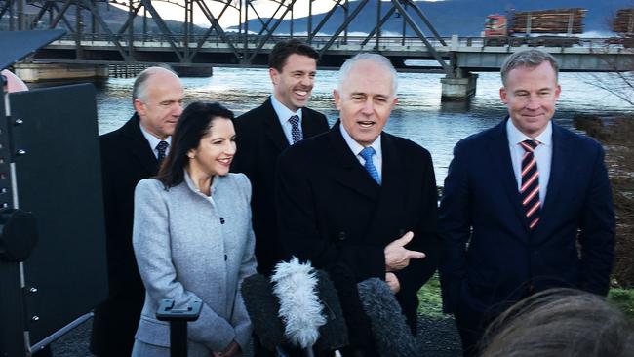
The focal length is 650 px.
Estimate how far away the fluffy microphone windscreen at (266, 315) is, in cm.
171.7
